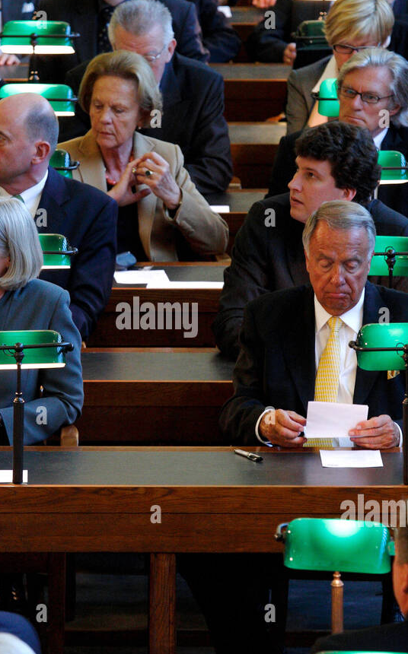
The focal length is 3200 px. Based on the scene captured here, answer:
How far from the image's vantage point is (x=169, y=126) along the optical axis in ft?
37.0

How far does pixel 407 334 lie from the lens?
6.64 meters

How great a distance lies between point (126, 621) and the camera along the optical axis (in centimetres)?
876

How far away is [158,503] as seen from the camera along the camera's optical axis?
6836 millimetres

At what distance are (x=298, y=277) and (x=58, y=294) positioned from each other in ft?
3.38

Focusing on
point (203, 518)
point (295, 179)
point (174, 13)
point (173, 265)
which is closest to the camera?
point (203, 518)

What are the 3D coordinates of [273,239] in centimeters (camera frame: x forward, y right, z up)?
(865, 19, 24)

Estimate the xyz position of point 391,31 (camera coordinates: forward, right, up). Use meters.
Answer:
(11.52, 0.67, 1.06)

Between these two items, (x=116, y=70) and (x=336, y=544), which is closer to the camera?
(x=336, y=544)

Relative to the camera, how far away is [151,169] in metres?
9.78

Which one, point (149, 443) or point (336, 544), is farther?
point (149, 443)

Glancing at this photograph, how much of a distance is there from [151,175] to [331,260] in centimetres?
229

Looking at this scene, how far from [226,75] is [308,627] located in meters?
5.60

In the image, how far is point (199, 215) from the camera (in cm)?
1003

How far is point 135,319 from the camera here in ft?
30.9

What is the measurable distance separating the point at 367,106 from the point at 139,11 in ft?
4.69

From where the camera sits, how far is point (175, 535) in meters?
6.89

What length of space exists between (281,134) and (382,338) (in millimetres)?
6050

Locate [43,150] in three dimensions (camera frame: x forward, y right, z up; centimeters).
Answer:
(899, -45, 49)

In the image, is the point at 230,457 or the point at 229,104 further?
the point at 229,104

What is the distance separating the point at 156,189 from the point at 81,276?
2.74 ft

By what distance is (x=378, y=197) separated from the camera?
1015cm

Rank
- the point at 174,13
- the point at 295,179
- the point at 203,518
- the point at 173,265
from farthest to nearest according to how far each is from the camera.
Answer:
the point at 174,13 → the point at 173,265 → the point at 295,179 → the point at 203,518
